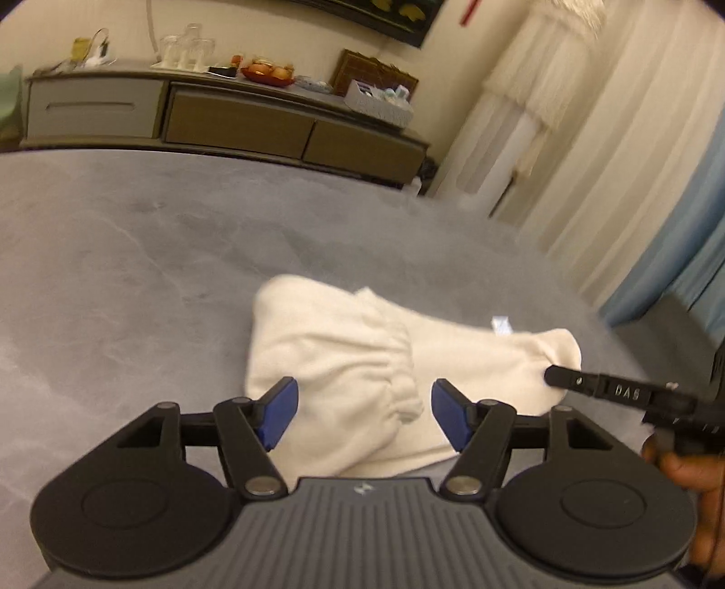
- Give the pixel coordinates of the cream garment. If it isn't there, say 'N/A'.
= (345, 345)
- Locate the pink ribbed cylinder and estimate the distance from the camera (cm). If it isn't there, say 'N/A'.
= N/A
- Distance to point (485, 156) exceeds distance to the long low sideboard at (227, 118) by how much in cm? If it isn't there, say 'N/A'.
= 52.0
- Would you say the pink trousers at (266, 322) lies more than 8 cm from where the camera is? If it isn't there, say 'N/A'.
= N/A
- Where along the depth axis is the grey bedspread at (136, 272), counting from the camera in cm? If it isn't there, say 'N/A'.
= 20.1
